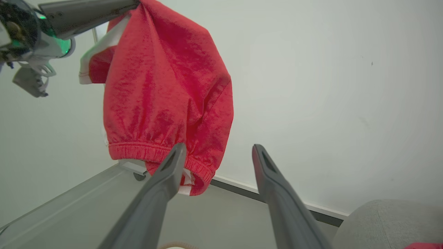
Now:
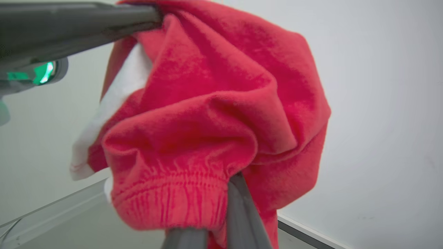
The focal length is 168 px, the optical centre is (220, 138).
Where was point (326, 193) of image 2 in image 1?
[286, 166]
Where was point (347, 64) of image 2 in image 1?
[286, 54]
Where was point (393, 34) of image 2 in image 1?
[317, 27]
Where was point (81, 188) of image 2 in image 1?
[58, 194]
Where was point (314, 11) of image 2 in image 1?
[255, 11]
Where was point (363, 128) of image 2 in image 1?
[305, 106]
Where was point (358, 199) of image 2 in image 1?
[310, 166]
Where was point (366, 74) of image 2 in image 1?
[301, 61]
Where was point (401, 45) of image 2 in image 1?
[324, 35]
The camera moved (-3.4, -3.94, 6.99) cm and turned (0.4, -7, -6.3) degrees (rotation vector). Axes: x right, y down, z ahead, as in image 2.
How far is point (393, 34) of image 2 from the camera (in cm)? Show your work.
In image 1: (317, 27)
Lens distortion: too large to triangulate
Depth by eye ≈ 35.4 cm
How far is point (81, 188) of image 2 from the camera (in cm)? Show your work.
In image 1: (58, 194)
Lens distortion: too large to triangulate
Depth by eye ≈ 67.2 cm
